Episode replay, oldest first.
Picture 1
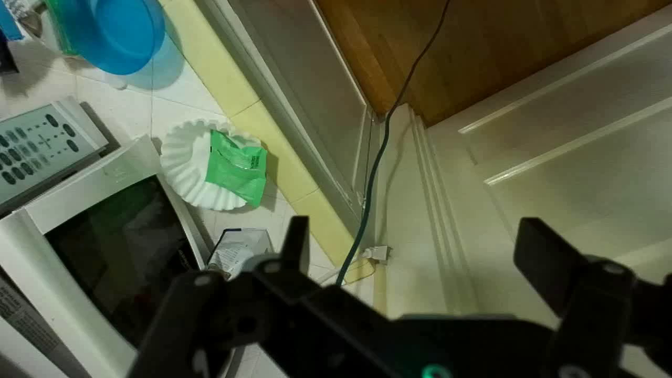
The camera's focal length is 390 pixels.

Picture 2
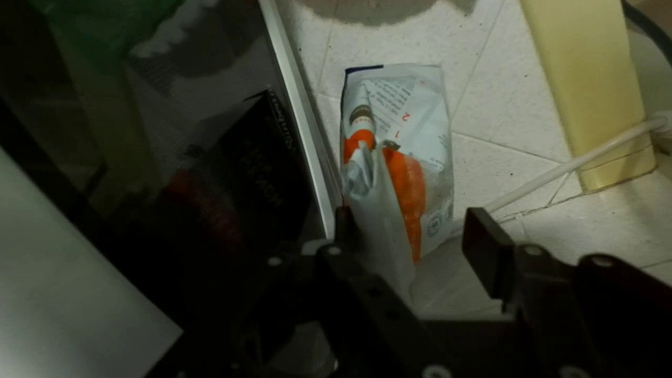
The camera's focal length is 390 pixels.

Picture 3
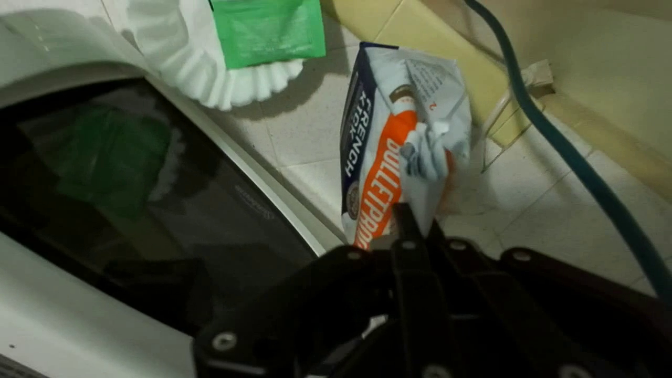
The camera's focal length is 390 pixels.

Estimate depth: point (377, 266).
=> Roughly 0.125 metres from the viewpoint.
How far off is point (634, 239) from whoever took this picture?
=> Point (634, 239) sits about 0.175 metres away.
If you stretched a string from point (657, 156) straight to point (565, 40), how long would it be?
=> Just about 0.172 metres.
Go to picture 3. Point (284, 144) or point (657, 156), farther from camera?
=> It would be point (284, 144).
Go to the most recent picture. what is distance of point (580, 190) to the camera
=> Point (580, 190) sits about 0.303 metres away.
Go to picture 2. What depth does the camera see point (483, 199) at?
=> Somewhere near 0.340 metres.
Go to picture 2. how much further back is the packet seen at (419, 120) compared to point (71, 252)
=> Looks like 0.134 metres.
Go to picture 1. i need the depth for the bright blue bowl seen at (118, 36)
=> It's roughly 0.503 metres from the lens.
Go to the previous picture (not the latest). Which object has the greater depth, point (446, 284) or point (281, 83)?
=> point (446, 284)
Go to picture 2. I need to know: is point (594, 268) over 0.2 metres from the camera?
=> No.
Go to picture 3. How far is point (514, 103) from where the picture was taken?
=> About 0.376 metres.
